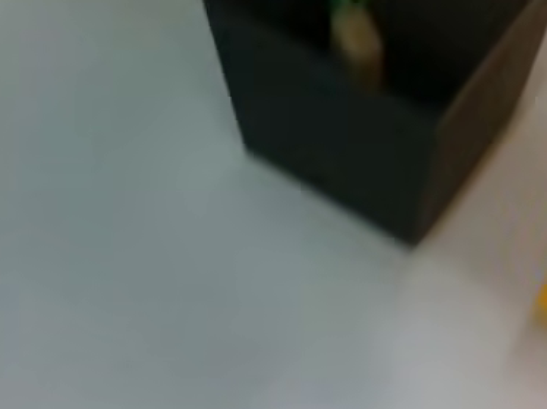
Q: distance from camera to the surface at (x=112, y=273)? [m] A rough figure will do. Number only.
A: 0.31
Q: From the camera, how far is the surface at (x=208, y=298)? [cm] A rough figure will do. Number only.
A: 30
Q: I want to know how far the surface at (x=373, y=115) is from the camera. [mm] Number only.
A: 227
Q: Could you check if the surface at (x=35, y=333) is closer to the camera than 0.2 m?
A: No.
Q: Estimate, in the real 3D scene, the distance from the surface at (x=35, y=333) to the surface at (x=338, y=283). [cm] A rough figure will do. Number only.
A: 11
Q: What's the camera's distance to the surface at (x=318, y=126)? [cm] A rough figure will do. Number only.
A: 26
